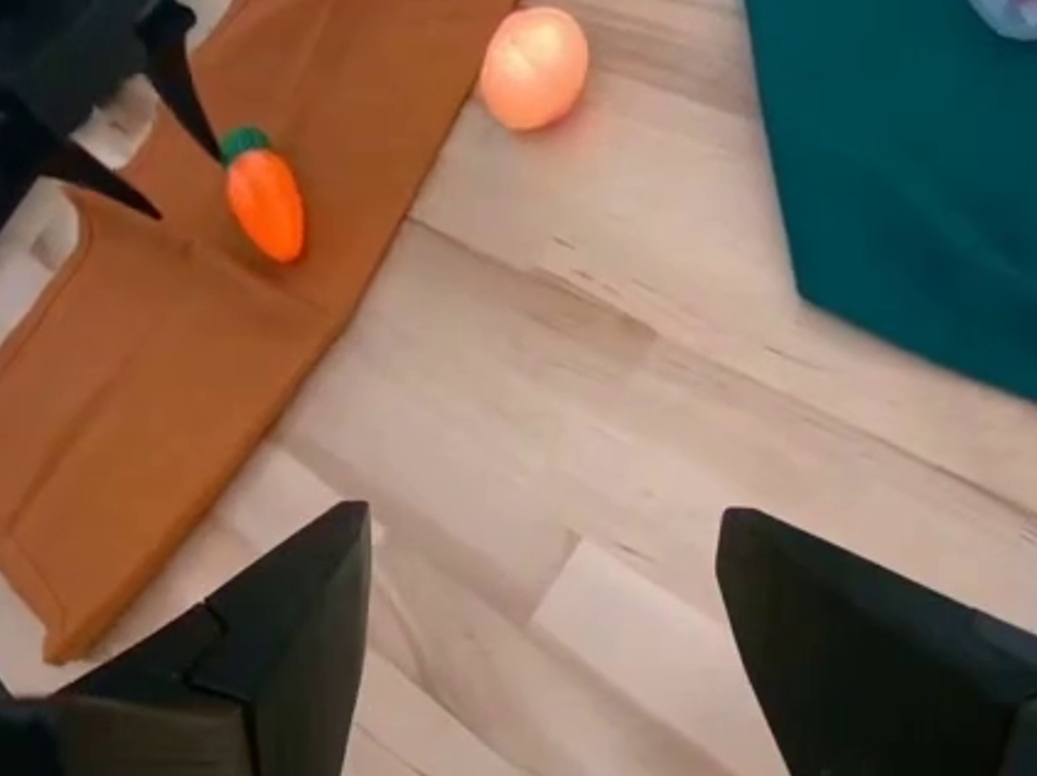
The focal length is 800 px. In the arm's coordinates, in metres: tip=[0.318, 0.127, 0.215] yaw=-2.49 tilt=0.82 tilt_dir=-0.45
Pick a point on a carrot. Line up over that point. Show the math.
Carrot: pixel (261, 185)
Spot straight below the gripper: (752, 640)
Error right in the picture ≈ -0.221 m
Error up in the picture ≈ 0.243 m
Picture right, in the arm's axes = (cos(yaw), sin(yaw)) = (cos(-2.49), sin(-2.49)) = (-0.795, -0.606)
Picture up, in the arm's axes = (-sin(yaw), cos(yaw)) = (0.606, -0.795)
Move = error right * picture right + error up * picture up = -0.221 * (-0.795, -0.606) + 0.243 * (0.606, -0.795) = (0.323, -0.059) m
Goal = tip + move = (0.318, 0.127) + (0.323, -0.059) = (0.641, 0.068) m
Distance to move = sqrt(0.323^2 + (-0.059)^2) = 0.328 m
Lined up to begin with (within 0.02 m)? 0.328 >= 0.02, so no
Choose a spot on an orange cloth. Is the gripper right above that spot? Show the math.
Orange cloth: pixel (163, 349)
Spot straight below the gripper: (752, 640)
Error right in the picture ≈ -0.303 m
Error up in the picture ≈ 0.170 m
Picture right, in the arm's axes = (cos(yaw), sin(yaw)) = (cos(-2.49), sin(-2.49)) = (-0.795, -0.606)
Picture up, in the arm's axes = (-sin(yaw), cos(yaw)) = (0.606, -0.795)
Move = error right * picture right + error up * picture up = -0.303 * (-0.795, -0.606) + 0.170 * (0.606, -0.795) = (0.344, 0.048) m
Goal = tip + move = (0.318, 0.127) + (0.344, 0.048) = (0.662, 0.175) m
Distance to move = sqrt(0.344^2 + 0.048^2) = 0.347 m
Lined up (within 0.02 m)? 0.347 >= 0.02, so no
